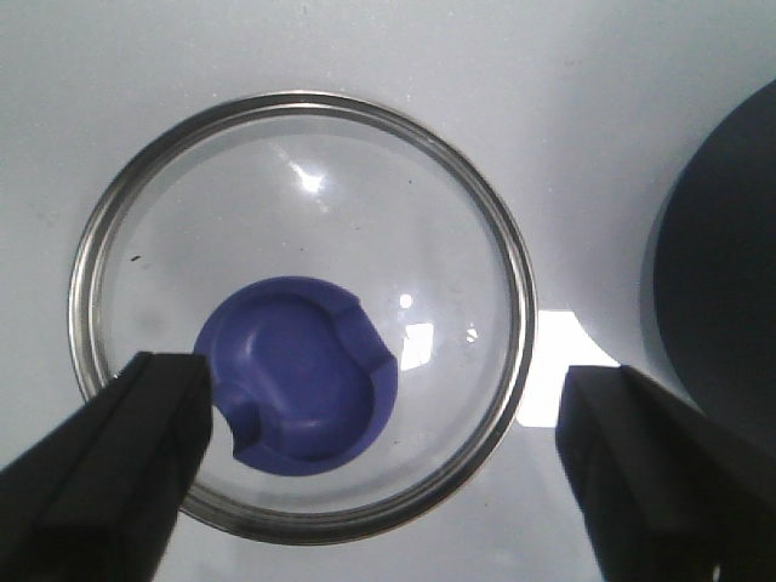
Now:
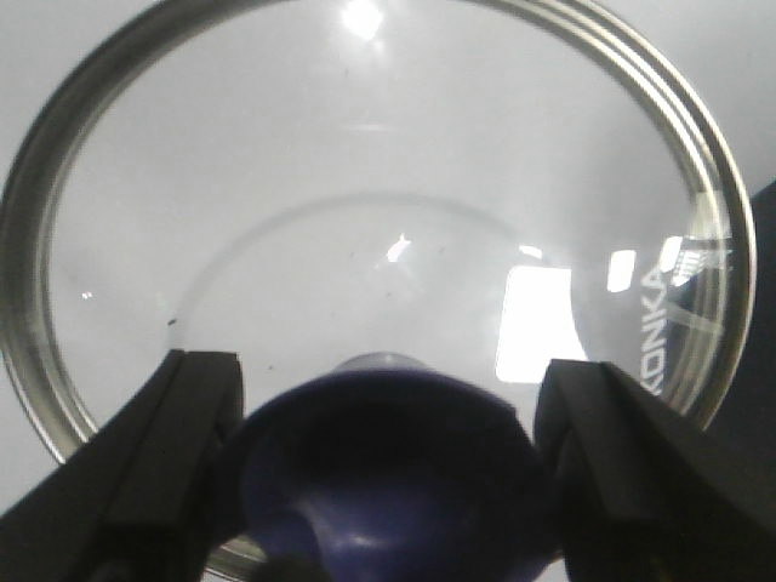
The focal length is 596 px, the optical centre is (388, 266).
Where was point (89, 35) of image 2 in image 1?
out of view
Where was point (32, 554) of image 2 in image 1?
on the gripper
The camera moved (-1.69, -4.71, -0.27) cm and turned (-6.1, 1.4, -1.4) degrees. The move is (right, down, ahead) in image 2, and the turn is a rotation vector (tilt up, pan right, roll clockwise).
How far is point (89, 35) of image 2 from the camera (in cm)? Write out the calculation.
Match in image 1: out of view, so can't triangulate
Estimated depth: about 18.6 cm
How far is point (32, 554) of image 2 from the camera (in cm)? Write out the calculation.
Match in image 1: it moves with the camera, so can't triangulate
Estimated depth: about 6.5 cm
